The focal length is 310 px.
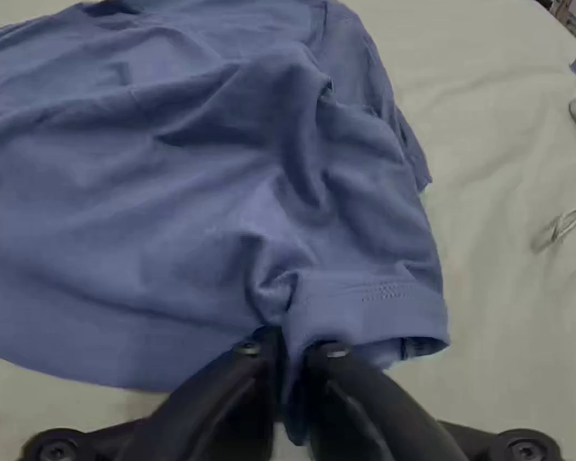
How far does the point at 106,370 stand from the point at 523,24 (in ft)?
2.10

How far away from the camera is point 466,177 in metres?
0.17

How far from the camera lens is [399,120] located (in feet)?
0.51

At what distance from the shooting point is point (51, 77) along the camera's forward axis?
14.8 cm

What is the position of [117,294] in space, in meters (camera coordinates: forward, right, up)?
(0.106, -0.064, -0.026)

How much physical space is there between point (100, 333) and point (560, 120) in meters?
0.38

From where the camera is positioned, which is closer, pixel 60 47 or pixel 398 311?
pixel 398 311

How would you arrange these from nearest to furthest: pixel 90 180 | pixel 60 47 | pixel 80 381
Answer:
pixel 80 381, pixel 90 180, pixel 60 47

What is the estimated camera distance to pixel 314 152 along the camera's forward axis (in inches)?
5.02

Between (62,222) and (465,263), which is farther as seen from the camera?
(465,263)

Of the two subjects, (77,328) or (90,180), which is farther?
(90,180)

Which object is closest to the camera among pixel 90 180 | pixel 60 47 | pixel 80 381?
pixel 80 381

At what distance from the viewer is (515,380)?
0.379 feet

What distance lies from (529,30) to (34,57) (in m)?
0.64

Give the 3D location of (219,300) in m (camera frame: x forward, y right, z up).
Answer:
(0.108, -0.024, -0.025)

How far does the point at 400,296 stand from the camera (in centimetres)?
10.3

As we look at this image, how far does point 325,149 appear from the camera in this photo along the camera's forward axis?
12.9cm

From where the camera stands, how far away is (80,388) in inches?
3.89

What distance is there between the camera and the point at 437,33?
247 millimetres

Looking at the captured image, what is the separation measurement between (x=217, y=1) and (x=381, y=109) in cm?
15.0

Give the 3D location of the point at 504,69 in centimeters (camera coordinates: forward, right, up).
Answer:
(23.7, 22.2, 15.7)

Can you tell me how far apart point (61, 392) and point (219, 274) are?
0.09 meters

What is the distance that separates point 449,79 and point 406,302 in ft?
0.66
